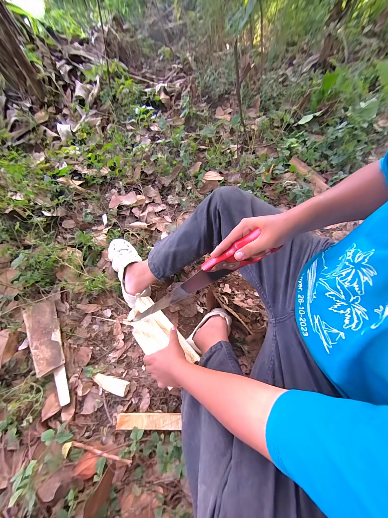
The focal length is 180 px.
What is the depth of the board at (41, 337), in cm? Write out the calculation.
Edges: (37, 302), (51, 371)
True size ≈ 23.3 cm
Apparent size = √((51 − 37)² + (371 − 302)²) = 70 px
Distance = focal length × true size ÷ apparent size = 180 × 23.3 ÷ 70 = 59.9 cm
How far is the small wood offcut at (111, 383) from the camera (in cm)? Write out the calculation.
Edges: (92, 378), (128, 389)
True size ≈ 11.8 cm
Apparent size = √((128 − 92)² + (389 − 378)²) = 38 px
Distance = focal length × true size ÷ apparent size = 180 × 11.8 ÷ 38 = 55.9 cm
